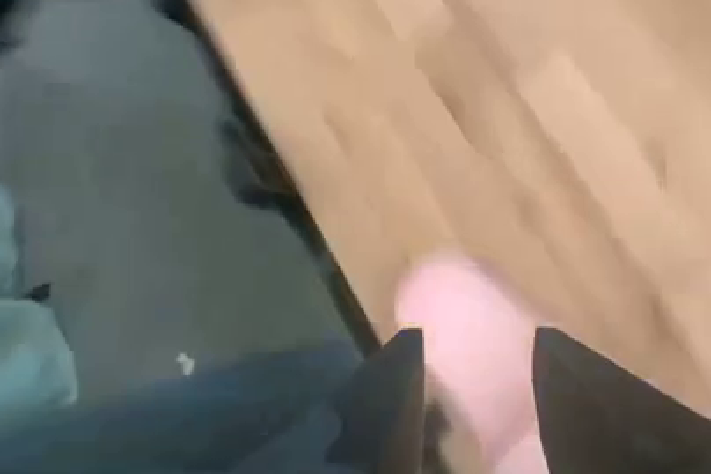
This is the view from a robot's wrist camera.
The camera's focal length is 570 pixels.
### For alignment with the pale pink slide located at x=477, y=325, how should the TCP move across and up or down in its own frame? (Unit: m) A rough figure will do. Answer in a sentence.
The sideways and vertical offset from the gripper's axis to the pale pink slide located at x=477, y=325 is 0.02 metres to the right and 0.14 metres down.

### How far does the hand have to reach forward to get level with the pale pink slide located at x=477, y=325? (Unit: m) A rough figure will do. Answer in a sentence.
The gripper's remaining advance to be level with the pale pink slide located at x=477, y=325 is 0.27 metres.

